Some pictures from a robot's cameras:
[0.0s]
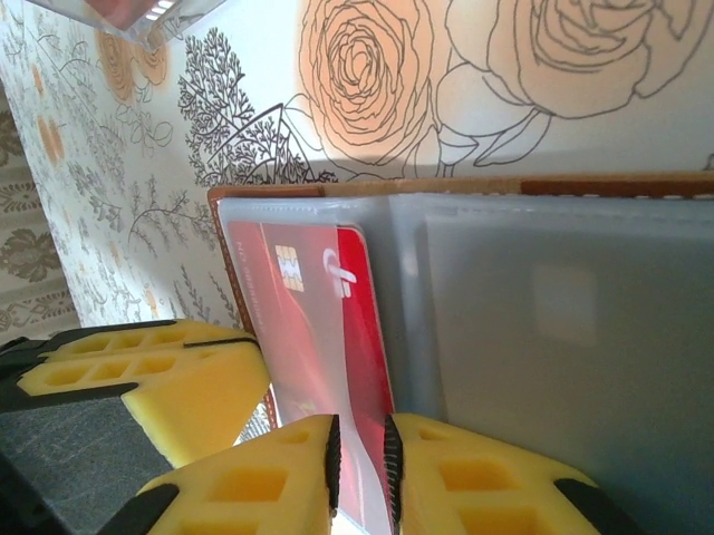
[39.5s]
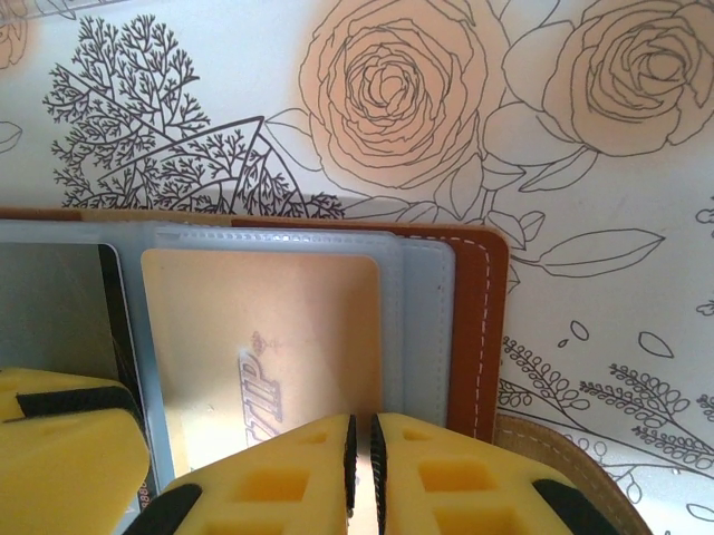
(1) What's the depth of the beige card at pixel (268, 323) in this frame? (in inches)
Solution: About 3.6 inches
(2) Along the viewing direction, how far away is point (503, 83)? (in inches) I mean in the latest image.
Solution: About 3.1 inches
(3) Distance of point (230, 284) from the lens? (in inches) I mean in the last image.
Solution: About 3.6 inches
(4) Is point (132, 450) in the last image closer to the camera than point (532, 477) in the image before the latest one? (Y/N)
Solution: N
